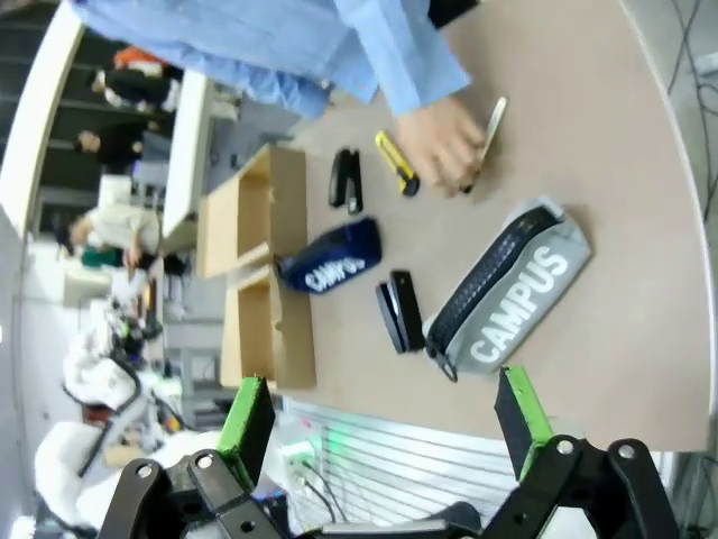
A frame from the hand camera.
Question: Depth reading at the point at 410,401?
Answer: I'd say 57.4 centimeters.

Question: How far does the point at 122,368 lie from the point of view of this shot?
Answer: The point at 122,368 sits about 100.3 centimeters away.

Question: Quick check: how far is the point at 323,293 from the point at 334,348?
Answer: That's roughly 10.6 centimeters.

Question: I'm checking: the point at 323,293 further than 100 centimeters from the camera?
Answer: no

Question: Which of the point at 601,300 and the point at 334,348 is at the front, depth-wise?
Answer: The point at 601,300 sits closer.

